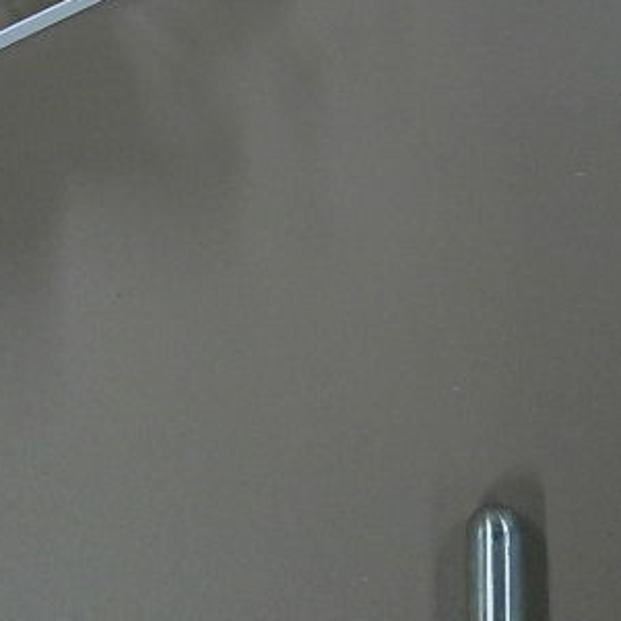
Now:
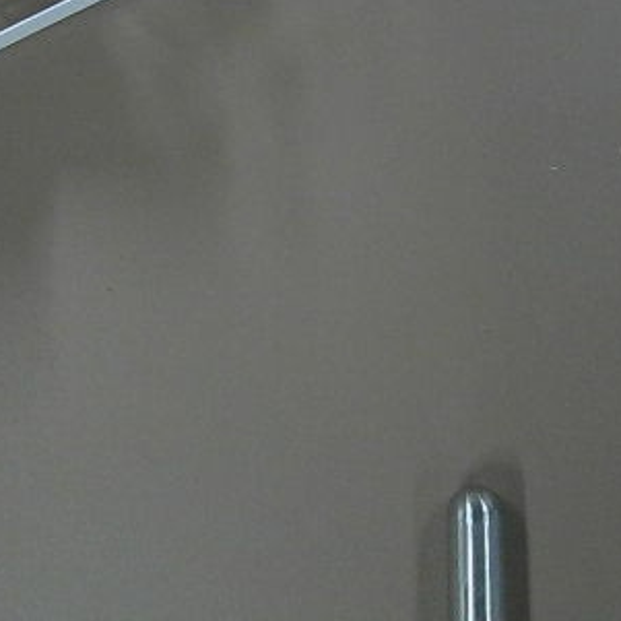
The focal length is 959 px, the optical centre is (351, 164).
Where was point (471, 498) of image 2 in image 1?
[491, 516]
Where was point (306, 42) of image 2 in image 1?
[324, 41]
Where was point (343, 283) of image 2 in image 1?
[361, 292]
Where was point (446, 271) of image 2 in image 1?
[467, 280]
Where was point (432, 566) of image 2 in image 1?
[450, 584]
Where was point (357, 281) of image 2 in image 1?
[376, 290]
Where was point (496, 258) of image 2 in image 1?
[519, 268]
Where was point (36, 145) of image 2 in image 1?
[44, 145]
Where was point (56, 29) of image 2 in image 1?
[66, 25]
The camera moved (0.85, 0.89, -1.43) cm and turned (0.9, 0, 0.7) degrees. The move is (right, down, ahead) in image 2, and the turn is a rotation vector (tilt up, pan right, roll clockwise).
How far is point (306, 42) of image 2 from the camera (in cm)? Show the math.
Match in image 1: (324, 41)
Lens distortion: small
Without the rotation = (324, 41) rotated by (-0.9, 0, -0.7) degrees = (323, 57)
Parallax in x = 323 - 306 = 17 px
Pixels from centre = 323 - 351 = -28 px
Depth = (focal length × move right - pixels from centre × move ahead) / parallax = (959 × 0.85 - (-28) × (-1.43)) / 17 = (815.15 - 40.04) / 17 = 775.11 / 17 = 45.6 cm
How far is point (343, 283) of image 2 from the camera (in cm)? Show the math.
Match in image 1: (361, 292)
Lens distortion: small
Without the rotation = (361, 292) rotated by (-0.9, 0, -0.7) degrees = (363, 307)
Parallax in y = 307 - 283 = 24 px
Pixels from centre = 307 - 164 = 143 px
Depth = (focal length × move down - pixels from centre × move ahead) / parallax = (959 × 0.89 - 143 × (-1.43)) / 24 = (853.51 - (-204.49)) / 24 = 1058 / 24 = 44.1 cm
